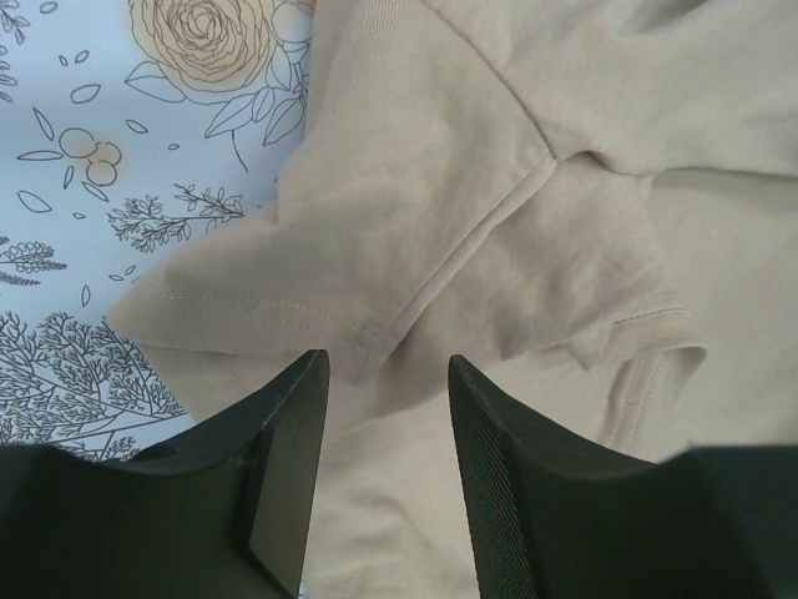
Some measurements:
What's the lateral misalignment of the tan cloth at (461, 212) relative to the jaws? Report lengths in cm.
right by 2.0
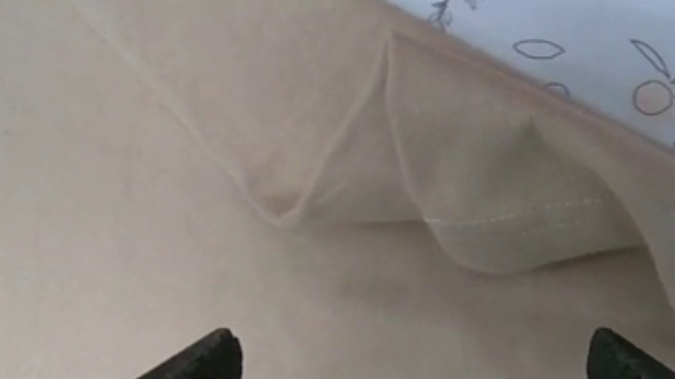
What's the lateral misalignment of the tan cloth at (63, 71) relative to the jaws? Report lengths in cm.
left by 10.0
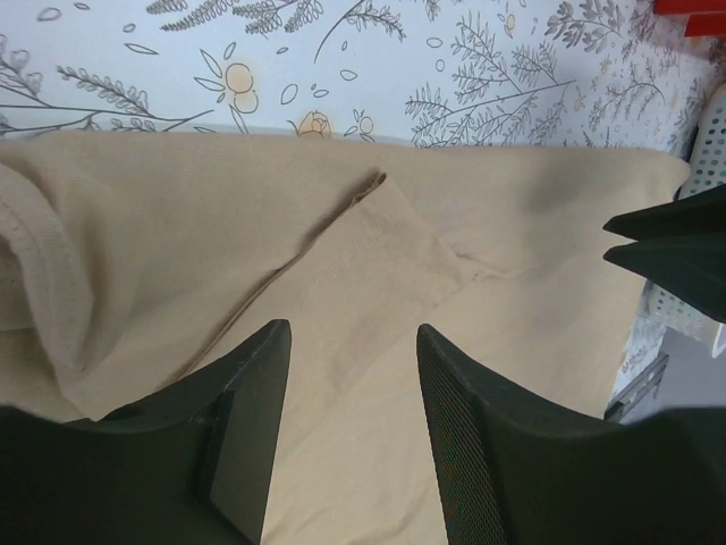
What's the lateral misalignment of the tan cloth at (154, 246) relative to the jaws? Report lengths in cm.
left by 6.9
